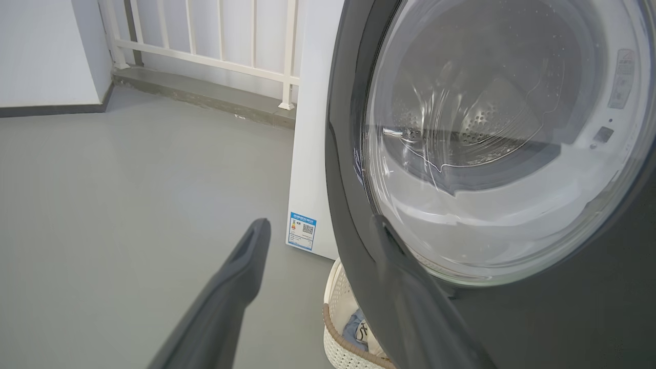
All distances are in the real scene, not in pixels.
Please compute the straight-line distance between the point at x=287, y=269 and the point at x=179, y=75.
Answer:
Roughly 127.4 cm.
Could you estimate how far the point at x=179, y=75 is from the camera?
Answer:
The point at x=179, y=75 sits about 133.0 cm away.
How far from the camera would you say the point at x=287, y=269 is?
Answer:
The point at x=287, y=269 sits about 59.1 cm away.
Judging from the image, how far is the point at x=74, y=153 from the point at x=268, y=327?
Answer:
My estimate is 88.4 cm.
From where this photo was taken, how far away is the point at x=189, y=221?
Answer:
The point at x=189, y=221 sits about 66.1 cm away.
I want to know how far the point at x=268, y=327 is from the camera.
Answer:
It's about 47.9 cm away.
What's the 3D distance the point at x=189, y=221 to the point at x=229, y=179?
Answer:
Roughly 20.4 cm in a straight line.
